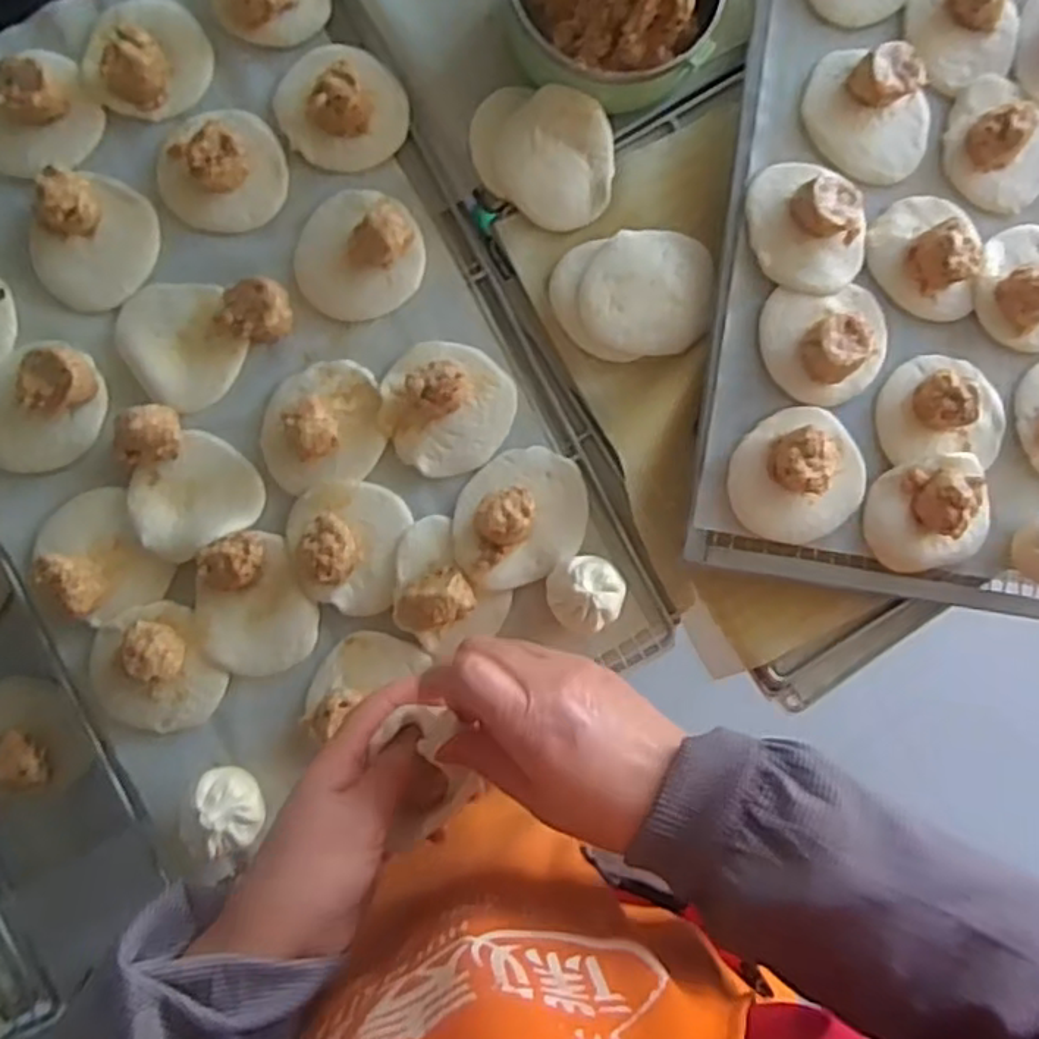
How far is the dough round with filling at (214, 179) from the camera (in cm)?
57.2
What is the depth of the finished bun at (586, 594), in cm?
57.2
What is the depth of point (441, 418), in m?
0.553
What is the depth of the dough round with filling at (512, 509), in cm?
57.5
